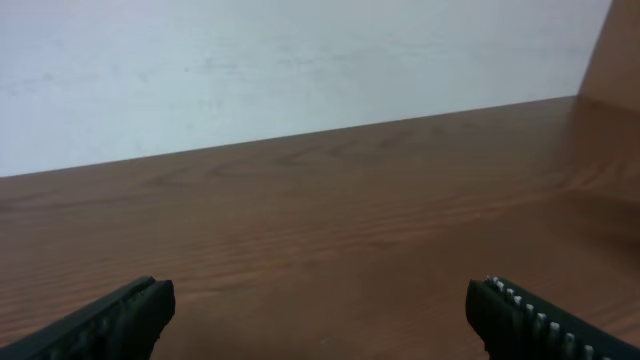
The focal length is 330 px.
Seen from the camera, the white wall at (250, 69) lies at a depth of 0.562 metres.
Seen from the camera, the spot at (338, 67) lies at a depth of 0.619 metres.
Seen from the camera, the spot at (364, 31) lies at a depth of 0.605 metres.
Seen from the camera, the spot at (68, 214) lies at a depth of 0.419 metres.
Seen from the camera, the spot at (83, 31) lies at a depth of 0.454 metres.
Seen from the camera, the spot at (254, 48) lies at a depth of 0.549 metres.
